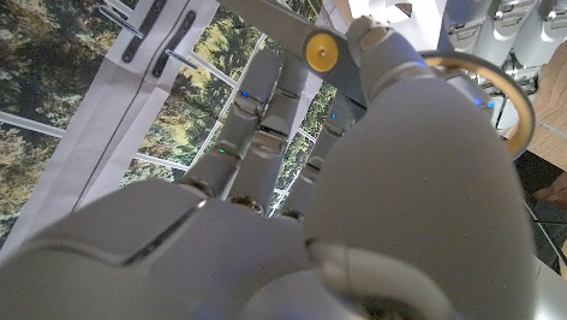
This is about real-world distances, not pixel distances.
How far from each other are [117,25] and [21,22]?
0.323ft

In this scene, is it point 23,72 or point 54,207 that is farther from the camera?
point 54,207

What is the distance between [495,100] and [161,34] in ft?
1.626

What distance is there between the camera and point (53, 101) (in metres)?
0.443

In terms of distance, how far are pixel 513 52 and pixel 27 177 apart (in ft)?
1.992

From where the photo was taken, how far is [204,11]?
19.89 inches

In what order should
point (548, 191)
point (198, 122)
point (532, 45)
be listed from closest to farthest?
point (532, 45)
point (198, 122)
point (548, 191)

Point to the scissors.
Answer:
[298,30]

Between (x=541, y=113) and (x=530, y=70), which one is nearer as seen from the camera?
(x=530, y=70)

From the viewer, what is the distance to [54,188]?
0.487 metres

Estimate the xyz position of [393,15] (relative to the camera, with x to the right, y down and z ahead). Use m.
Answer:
(0.222, -0.270, 0.503)

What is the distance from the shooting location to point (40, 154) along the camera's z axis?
459 mm

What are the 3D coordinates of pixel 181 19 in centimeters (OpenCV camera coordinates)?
(-16.9, -22.3, 49.0)

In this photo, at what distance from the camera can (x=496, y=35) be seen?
0.131 metres

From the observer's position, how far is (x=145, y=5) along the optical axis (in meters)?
0.454

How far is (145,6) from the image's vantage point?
45.4cm

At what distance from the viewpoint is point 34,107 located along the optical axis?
433 mm

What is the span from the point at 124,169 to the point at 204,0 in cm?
31.3
